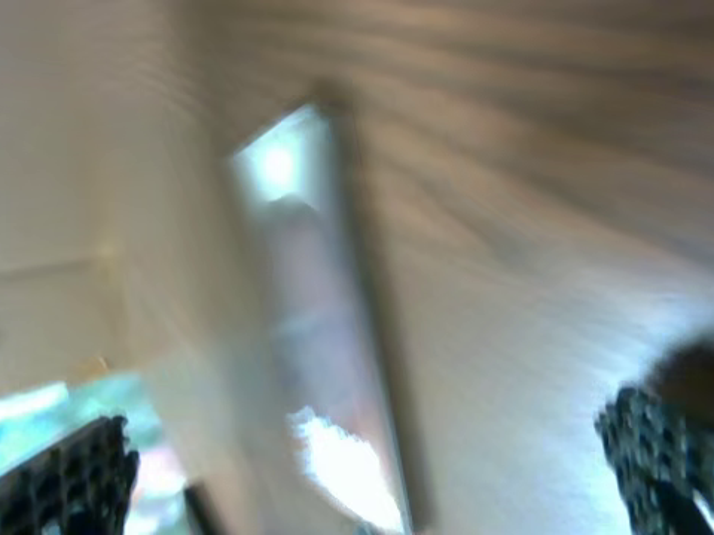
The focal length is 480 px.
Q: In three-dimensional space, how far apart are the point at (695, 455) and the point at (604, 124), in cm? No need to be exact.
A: 6
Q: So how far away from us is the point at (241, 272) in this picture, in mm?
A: 268
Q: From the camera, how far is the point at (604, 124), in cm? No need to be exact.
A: 9
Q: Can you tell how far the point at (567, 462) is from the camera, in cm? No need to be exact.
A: 12
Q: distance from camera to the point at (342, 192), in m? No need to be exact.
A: 0.17
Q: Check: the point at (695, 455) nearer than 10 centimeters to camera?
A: yes
